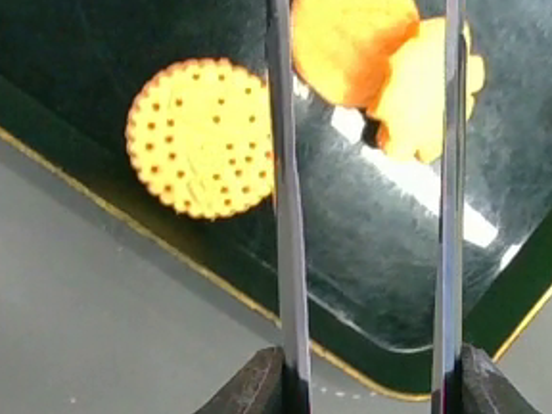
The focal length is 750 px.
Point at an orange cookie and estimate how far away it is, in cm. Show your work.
Location: (198, 137)
Edges: (200, 60), (200, 217)
Span in the image = 217 - 60 = 157 px
Physical span ≈ 4.7 cm
Distance = focal length · physical span / span in the image = 750 · 4.7 / 157 = 22.5 cm
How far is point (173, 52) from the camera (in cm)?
22.7
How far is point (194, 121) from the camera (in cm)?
22.2
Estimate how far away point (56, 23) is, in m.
0.219
